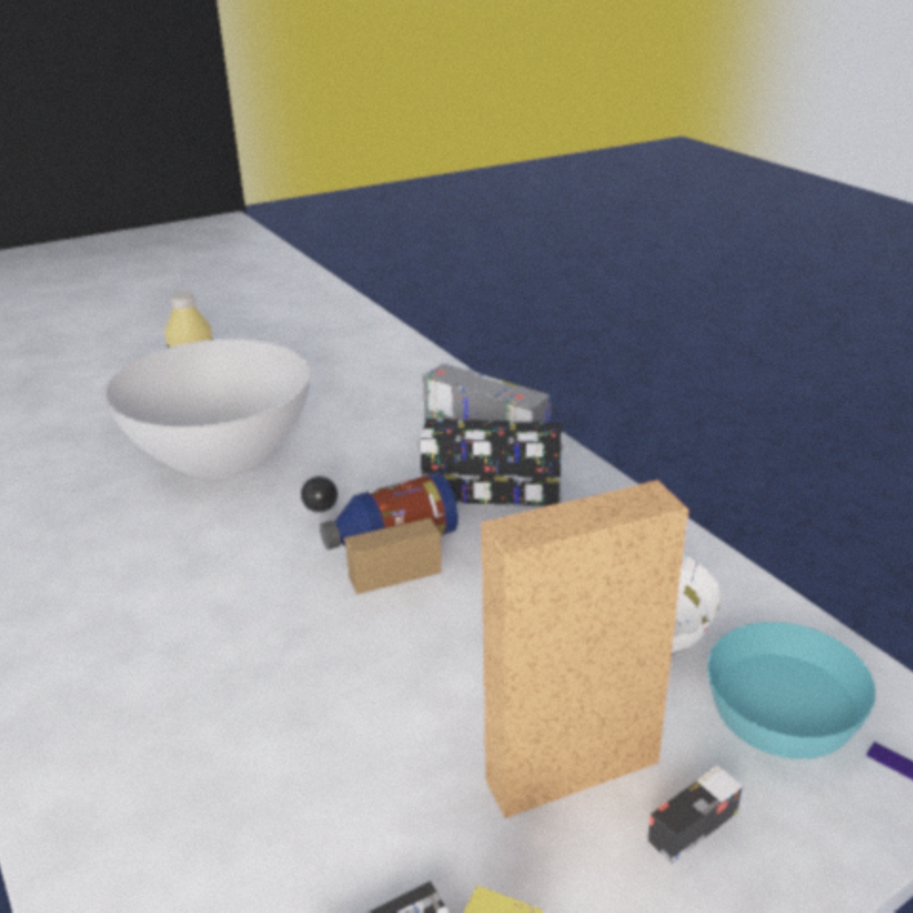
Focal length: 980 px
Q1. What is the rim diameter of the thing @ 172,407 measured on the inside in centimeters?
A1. 23.1

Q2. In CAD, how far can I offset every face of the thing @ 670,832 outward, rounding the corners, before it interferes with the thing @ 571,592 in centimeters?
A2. 4.9

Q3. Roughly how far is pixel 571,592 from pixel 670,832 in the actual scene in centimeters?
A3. 20.2

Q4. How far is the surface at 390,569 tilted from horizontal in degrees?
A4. 90

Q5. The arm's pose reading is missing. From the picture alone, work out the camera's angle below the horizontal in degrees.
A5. 31

